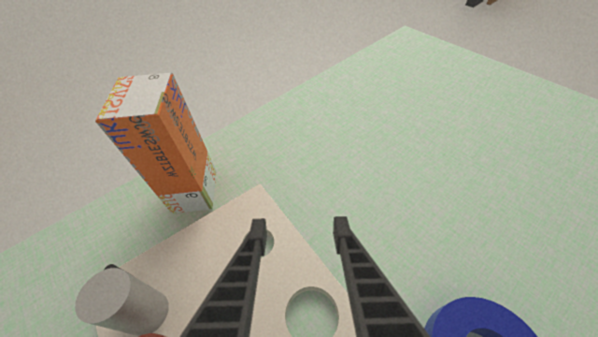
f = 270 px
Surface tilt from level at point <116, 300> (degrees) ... 0
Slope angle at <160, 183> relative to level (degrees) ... 90
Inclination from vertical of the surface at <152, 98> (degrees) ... 90
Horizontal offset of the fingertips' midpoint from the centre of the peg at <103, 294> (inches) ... 4.4
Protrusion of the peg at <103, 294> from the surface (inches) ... 2.1
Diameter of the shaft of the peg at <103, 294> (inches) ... 1.1
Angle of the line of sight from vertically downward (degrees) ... 38
